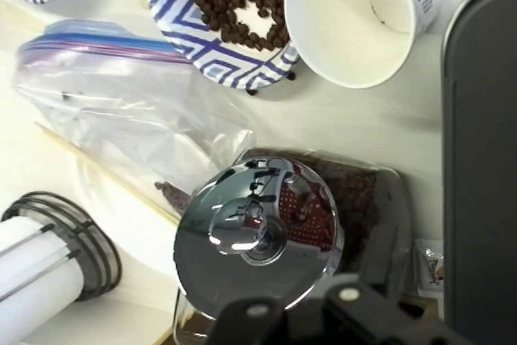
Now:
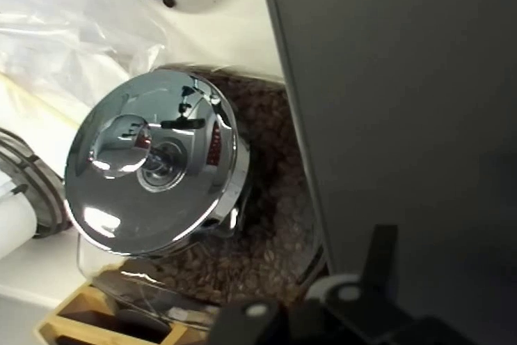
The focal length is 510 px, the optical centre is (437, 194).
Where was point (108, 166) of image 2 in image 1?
[219, 244]
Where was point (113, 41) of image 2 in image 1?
[201, 124]
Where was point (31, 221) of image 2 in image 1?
[79, 285]
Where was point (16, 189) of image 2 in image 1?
[70, 254]
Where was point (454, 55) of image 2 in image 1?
out of view
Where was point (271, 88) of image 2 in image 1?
[356, 172]
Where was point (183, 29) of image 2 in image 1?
[260, 114]
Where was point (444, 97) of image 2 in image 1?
out of view
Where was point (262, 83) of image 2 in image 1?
[348, 168]
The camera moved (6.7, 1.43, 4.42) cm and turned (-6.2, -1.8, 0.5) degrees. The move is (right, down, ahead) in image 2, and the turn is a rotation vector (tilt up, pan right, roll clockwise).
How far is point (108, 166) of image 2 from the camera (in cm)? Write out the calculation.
Match in image 1: (219, 244)
Lens distortion: small
Without the rotation = (219, 244) rotated by (6.2, 1.8, -0.5) degrees = (239, 190)
Disparity in x = 239 - 108 = 131 px
Pixels from centre = 239 - 437 = -198 px
Depth = (focal length * move right - pixels from centre * move ahead) / disparity = (510 * 6.7 - (-198) * 4.42) / 131 = (3417 - (-875.16)) / 131 = 4292.16 / 131 = 32.8 cm
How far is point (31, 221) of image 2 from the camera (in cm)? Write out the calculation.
Match in image 1: (79, 285)
Lens distortion: small
Without the rotation = (79, 285) rotated by (6.2, 1.8, -0.5) degrees = (107, 231)
Disparity in x = 107 - 31 = 76 px
Pixels from centre = 107 - 437 = -330 px
Depth = (focal length * move right - pixels from centre * move ahead) / disparity = (510 * 6.7 - (-330) * 4.42) / 76 = (3417 - (-1458.6)) / 76 = 4875.6 / 76 = 64.2 cm
